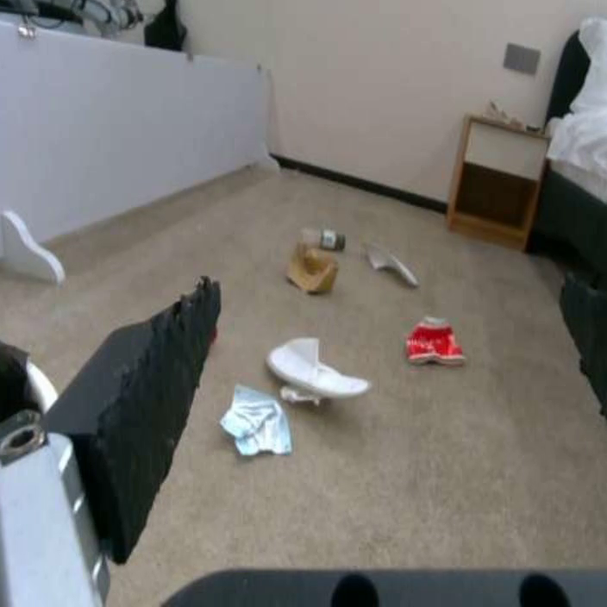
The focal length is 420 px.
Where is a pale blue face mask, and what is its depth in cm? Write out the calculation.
Pixel: (253, 420)
Edges: (226, 413), (291, 439)
Size in the image = sqrt((291 - 226)^2 + (439 - 413)^2) = 70 px
Actual size: about 11.9 cm
Depth = focal length * actual size / size in the image = 420 * 11.9 / 70 = 71.4 cm
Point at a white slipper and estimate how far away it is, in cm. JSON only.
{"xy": [379, 259], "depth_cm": 153.2}
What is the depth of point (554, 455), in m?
0.875
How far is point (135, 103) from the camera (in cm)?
135.9
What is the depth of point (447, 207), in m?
2.427
